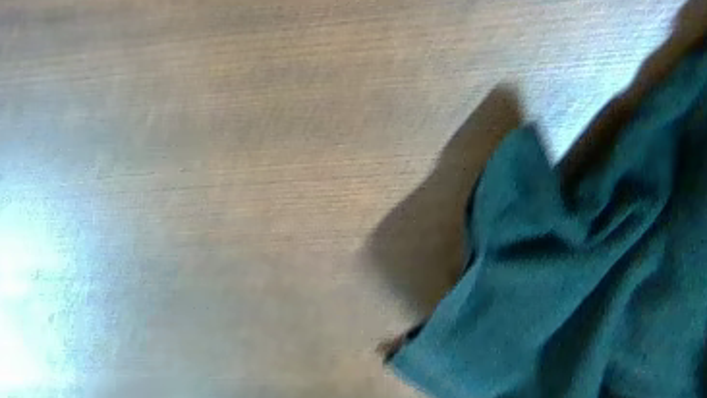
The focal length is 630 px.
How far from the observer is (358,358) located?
0.281 metres

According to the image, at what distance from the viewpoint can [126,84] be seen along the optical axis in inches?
8.82

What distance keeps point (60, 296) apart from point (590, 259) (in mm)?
223

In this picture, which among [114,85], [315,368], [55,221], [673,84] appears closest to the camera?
[673,84]

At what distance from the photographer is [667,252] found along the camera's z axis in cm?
22.1

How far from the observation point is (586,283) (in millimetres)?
239

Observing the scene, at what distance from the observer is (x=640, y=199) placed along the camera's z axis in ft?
0.714

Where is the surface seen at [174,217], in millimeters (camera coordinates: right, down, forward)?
(-72, 8, 250)

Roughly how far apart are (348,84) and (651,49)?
9.9 centimetres

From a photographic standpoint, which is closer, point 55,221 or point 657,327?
point 657,327

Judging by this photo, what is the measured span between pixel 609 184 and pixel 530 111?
37mm

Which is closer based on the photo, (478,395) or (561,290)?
(561,290)

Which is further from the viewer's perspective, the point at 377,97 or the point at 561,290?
the point at 561,290

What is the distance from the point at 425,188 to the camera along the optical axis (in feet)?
0.779

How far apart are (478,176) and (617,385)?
0.115 m

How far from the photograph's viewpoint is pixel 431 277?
0.257 m

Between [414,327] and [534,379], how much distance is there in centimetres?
5.6

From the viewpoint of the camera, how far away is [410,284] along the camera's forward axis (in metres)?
0.259

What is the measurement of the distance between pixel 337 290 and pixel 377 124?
0.251 ft

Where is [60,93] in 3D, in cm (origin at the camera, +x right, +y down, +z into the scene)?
(-10.8, -3.9, 22.8)

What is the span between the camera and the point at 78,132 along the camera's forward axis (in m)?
0.235

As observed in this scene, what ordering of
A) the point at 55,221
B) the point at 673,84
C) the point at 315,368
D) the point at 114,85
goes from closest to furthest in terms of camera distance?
1. the point at 673,84
2. the point at 114,85
3. the point at 55,221
4. the point at 315,368

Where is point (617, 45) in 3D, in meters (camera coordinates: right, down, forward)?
(0.085, -0.049, 0.208)
